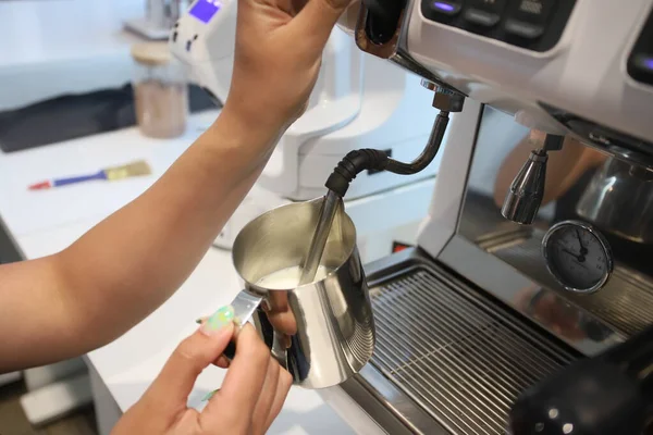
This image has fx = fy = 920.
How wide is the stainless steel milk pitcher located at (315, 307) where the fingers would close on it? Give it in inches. 3.3 in
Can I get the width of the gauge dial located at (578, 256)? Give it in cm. 5.6 cm
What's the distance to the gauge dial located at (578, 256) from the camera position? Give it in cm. 65.9 cm
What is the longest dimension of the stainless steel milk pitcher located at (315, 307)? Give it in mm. 119 mm
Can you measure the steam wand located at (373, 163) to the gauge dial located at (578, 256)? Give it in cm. 17.5 cm
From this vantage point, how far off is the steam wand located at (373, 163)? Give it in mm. 595 mm
